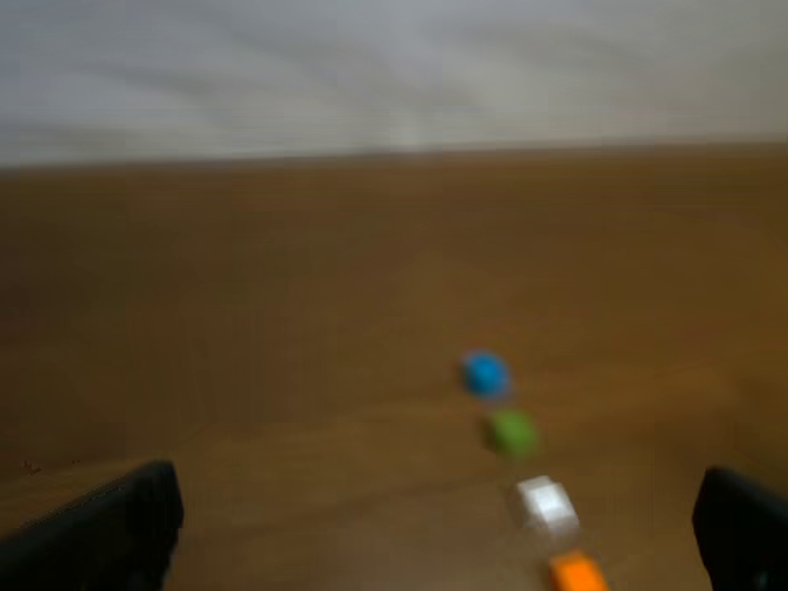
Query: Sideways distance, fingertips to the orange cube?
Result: right by 9.1 cm
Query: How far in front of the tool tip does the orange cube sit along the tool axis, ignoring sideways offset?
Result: 19.5 cm
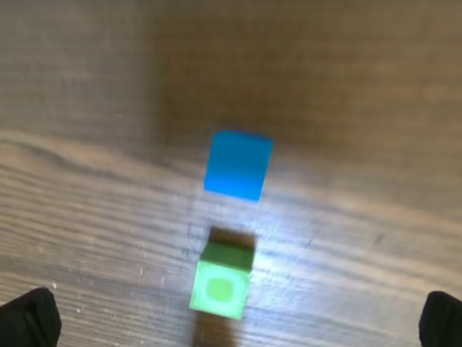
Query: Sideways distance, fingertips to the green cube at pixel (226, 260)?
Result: left by 0.8 cm
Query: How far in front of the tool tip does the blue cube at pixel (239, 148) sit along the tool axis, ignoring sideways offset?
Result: 8.5 cm
